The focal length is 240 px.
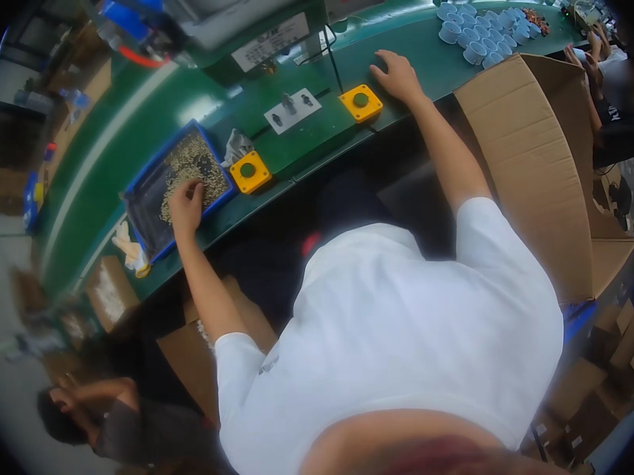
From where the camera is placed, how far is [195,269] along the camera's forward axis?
1.472 feet

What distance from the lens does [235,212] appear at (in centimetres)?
51.6

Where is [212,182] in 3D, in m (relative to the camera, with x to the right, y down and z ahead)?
(-0.237, -0.126, 0.512)

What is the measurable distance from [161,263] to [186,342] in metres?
0.484

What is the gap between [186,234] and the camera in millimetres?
452

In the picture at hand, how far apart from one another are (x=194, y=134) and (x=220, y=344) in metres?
0.489

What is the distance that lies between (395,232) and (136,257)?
696 mm

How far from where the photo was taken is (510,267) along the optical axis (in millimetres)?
194

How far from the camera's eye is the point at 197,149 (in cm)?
52.1

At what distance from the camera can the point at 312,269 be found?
0.529 m

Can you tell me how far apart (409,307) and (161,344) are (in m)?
0.946

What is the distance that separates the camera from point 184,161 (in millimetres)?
525

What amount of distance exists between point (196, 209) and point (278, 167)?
197 mm

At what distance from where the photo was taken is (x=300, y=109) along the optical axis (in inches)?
16.57

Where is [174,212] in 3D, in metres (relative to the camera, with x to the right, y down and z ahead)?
(-0.304, -0.054, 0.454)

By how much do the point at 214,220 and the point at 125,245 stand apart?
335 millimetres

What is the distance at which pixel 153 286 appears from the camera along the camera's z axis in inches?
22.30

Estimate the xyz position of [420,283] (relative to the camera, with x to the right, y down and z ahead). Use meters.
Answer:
(0.122, 0.053, 0.264)
